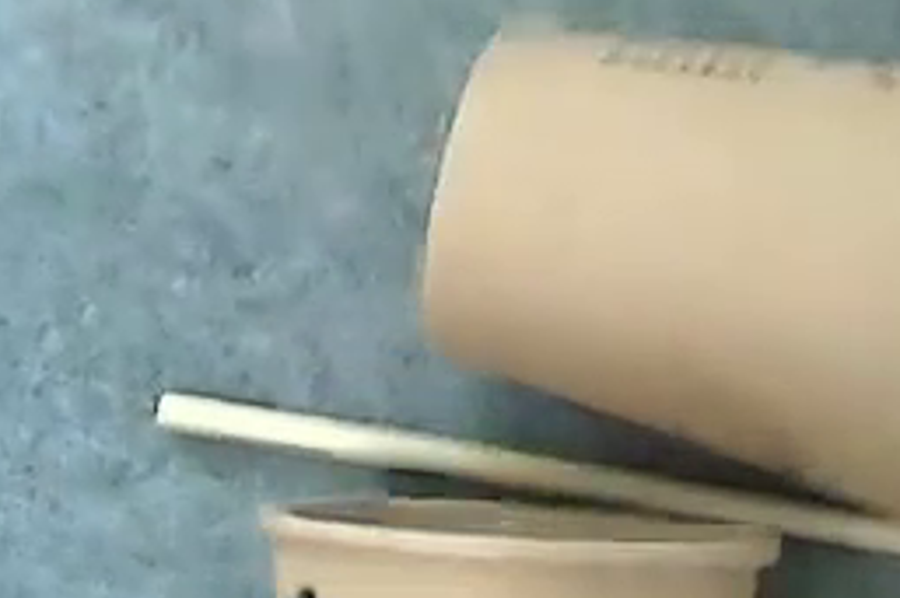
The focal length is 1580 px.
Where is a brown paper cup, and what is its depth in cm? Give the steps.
Pixel: (800, 264)
Edge pixels: (708, 445), (805, 59)
Size in pixels = sqrt((805 - 708)^2 + (445 - 59)^2) = 398 px
Real size: about 5.5 cm
Distance from the camera = focal length * real size / size in pixels = 1580 * 5.5 / 398 = 21.8 cm
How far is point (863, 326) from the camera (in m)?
0.199
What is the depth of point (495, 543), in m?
0.190
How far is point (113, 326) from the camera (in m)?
0.269
